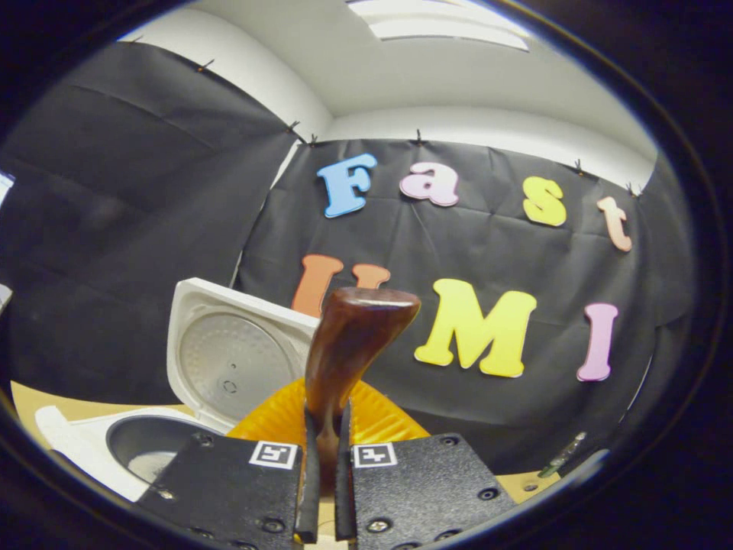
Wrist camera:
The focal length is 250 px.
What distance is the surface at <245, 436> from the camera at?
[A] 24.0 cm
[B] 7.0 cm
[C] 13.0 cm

B

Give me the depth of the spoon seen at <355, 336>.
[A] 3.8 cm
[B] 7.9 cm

B

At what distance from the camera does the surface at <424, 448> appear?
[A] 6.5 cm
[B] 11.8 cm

A

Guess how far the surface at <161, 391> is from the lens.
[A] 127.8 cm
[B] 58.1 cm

B

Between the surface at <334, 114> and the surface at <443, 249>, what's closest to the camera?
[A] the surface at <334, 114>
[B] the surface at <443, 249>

B

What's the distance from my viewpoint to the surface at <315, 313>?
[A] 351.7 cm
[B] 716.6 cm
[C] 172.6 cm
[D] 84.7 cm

D

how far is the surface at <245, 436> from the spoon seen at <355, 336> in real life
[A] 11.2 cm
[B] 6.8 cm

B

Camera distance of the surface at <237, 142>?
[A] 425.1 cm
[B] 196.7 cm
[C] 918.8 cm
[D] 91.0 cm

D

